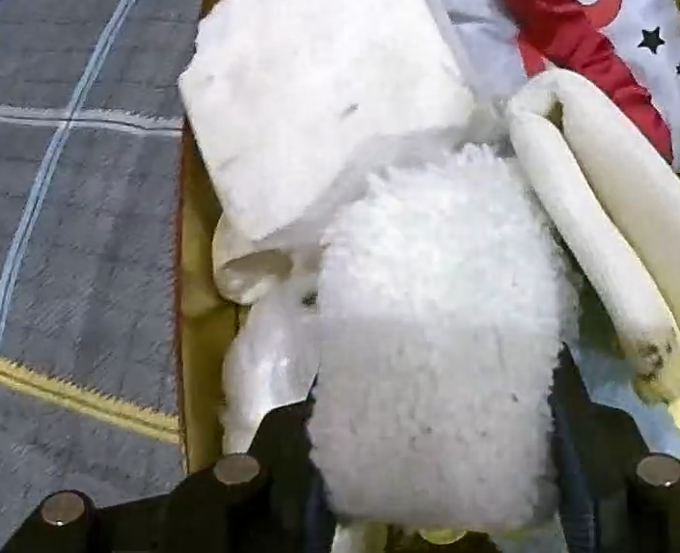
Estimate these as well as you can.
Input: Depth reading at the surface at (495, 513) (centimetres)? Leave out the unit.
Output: 9.1
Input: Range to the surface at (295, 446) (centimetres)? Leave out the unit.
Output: 9.3
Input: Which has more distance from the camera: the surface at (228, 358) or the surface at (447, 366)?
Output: surface at (228, 358)
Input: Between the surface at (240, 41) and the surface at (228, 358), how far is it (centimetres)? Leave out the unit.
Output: 8.4
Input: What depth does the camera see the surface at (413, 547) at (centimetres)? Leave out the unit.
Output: 16.4
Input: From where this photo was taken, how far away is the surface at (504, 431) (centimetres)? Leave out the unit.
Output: 9.4
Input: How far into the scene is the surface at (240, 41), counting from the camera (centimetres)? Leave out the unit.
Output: 14.8
